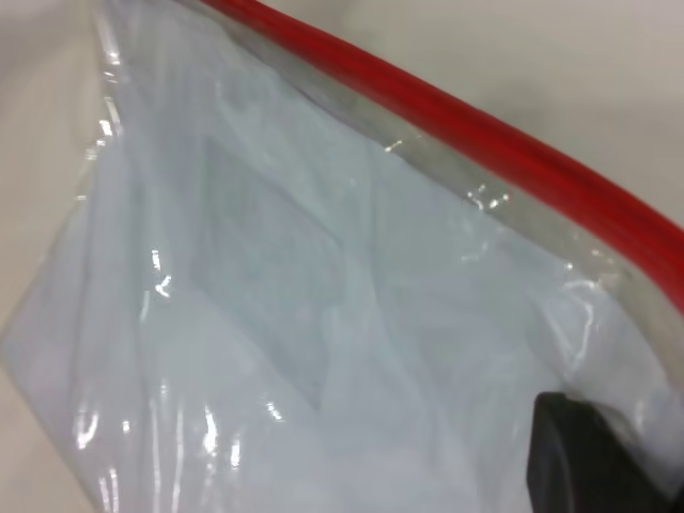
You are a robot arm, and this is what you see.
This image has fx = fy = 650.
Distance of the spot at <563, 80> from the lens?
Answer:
252 mm.
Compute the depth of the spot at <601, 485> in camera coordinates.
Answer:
92 mm.
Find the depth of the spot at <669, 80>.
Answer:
233 mm.
